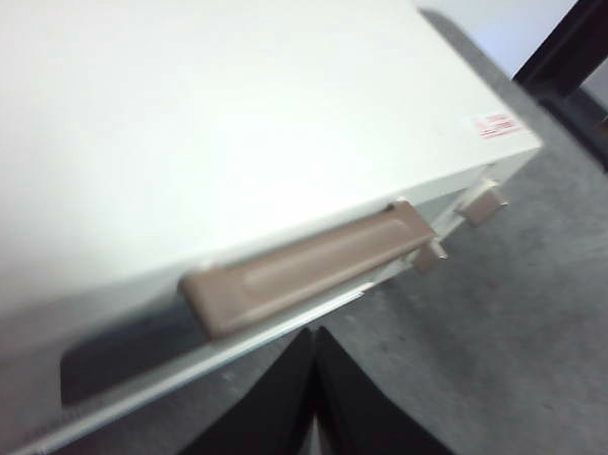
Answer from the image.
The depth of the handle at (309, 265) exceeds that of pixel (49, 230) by 48 mm.
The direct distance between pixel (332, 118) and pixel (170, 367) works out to 181 mm.
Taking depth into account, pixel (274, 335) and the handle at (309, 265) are 192 mm apart.
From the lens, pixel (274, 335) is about 379 mm away.
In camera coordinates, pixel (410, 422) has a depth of 74 mm.
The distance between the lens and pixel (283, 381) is 91 mm.
